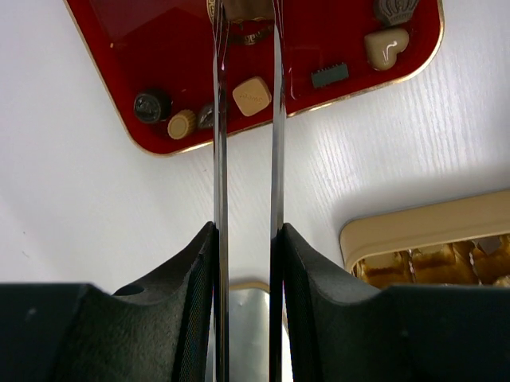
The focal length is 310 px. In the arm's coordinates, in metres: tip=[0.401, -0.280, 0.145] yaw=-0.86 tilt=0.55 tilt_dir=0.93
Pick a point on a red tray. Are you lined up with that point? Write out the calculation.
Red tray: pixel (146, 44)
Going straight down, the gripper lands at: (269, 165)
Offset right in the image ≈ -0.098 m
Offset up in the image ≈ 0.096 m
Image right, in the arm's axes = (cos(yaw), sin(yaw)) = (cos(-0.86), sin(-0.86)) = (0.652, -0.758)
Image up, in the arm's axes = (-sin(yaw), cos(yaw)) = (0.758, 0.652)
Move = offset right × image right + offset up × image up = -0.098 × (0.652, -0.758) + 0.096 × (0.758, 0.652) = (0.009, 0.137) m
Target = tip + move = (0.401, -0.280) + (0.009, 0.137) = (0.410, -0.143) m
Distance to move = √(0.009² + 0.137²) = 0.137 m
Lined up (within 0.02 m)? 0.137 ≥ 0.02, so no
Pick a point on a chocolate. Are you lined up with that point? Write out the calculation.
Chocolate: pixel (392, 12)
Going straight down, the gripper lands at: (269, 165)
Offset right in the image ≈ 0.080 m
Offset up in the image ≈ 0.111 m
Image right, in the arm's axes = (cos(yaw), sin(yaw)) = (cos(-0.86), sin(-0.86)) = (0.652, -0.758)
Image up, in the arm's axes = (-sin(yaw), cos(yaw)) = (0.758, 0.652)
Move = offset right × image right + offset up × image up = 0.080 × (0.652, -0.758) + 0.111 × (0.758, 0.652) = (0.136, 0.012) m
Target = tip + move = (0.401, -0.280) + (0.136, 0.012) = (0.537, -0.268) m
Distance to move = √(0.136² + 0.012²) = 0.137 m
Lined up (within 0.02 m)? 0.137 ≥ 0.02, so no
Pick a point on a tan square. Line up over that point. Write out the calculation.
Tan square: pixel (252, 95)
Going straight down, the gripper lands at: (269, 165)
Offset right in the image ≈ -0.013 m
Offset up in the image ≈ 0.059 m
Image right, in the arm's axes = (cos(yaw), sin(yaw)) = (cos(-0.86), sin(-0.86)) = (0.652, -0.758)
Image up, in the arm's axes = (-sin(yaw), cos(yaw)) = (0.758, 0.652)
Move = offset right × image right + offset up × image up = -0.013 × (0.652, -0.758) + 0.059 × (0.758, 0.652) = (0.036, 0.048) m
Target = tip + move = (0.401, -0.280) + (0.036, 0.048) = (0.437, -0.232) m
Distance to move = √(0.036² + 0.048²) = 0.060 m
Already lined up (within 0.02 m)? 0.060 ≥ 0.02, so no
